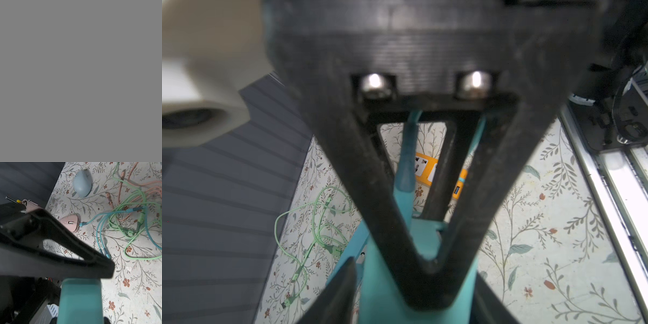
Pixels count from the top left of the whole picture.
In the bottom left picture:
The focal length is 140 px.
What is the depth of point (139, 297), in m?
0.298
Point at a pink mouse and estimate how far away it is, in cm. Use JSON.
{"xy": [70, 222], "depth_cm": 47.3}
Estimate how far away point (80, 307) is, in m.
0.083
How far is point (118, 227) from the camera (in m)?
0.360
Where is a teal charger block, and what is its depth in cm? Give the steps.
Pixel: (79, 307)
Edges: (58, 314), (103, 320)
Size in the image = √((103 - 58)² + (320 - 314)²) = 45 px
True size ≈ 2.6 cm
Depth = focal length · true size / size in the image = 140 · 2.6 / 45 = 8.1 cm
